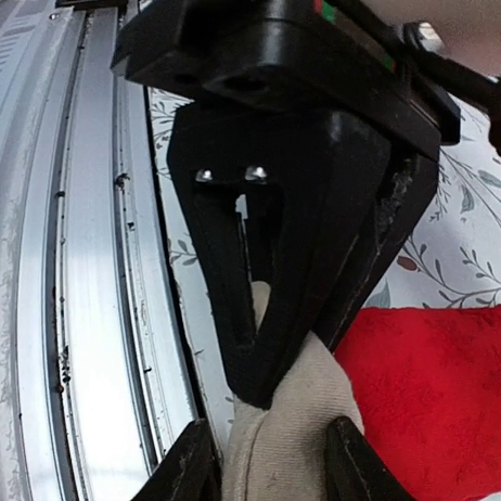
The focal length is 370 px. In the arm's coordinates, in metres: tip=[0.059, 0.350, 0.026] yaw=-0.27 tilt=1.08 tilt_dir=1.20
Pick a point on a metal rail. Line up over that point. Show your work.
Metal rail: pixel (78, 259)
Spot straight below the gripper: (269, 433)
Error right in the image ≈ -0.071 m
Error up in the image ≈ 0.061 m
Image right, in the arm's axes = (cos(yaw), sin(yaw)) = (cos(-0.27), sin(-0.27)) = (0.964, -0.267)
Image up, in the arm's axes = (-sin(yaw), cos(yaw)) = (0.267, 0.964)
Move = error right × image right + error up × image up = -0.071 × (0.964, -0.267) + 0.061 × (0.267, 0.964) = (-0.052, 0.078) m
Goal = tip + move = (0.059, 0.350) + (-0.052, 0.078) = (0.007, 0.428) m
Length of the move = √((-0.052)² + 0.078²) = 0.094 m
Lined up before the move (within 0.02 m)? 0.094 ≥ 0.02, so no
